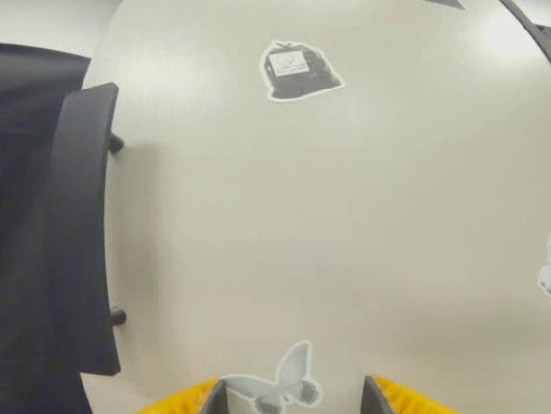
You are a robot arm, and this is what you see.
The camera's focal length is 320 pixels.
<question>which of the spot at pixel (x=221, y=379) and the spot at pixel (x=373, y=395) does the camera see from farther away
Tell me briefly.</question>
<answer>The spot at pixel (x=221, y=379), by depth.</answer>
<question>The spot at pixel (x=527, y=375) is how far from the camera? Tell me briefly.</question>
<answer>The depth is 127 millimetres.</answer>
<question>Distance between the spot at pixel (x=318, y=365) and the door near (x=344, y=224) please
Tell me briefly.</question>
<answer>That's roughly 84 millimetres.</answer>
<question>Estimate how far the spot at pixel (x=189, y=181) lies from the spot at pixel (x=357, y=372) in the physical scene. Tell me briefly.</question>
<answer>I'd say 146 millimetres.</answer>
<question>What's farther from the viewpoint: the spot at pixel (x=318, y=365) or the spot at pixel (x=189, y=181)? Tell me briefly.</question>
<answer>That would be the spot at pixel (x=189, y=181).</answer>
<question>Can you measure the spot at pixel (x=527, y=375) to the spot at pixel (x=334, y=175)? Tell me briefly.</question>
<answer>Around 195 millimetres.</answer>
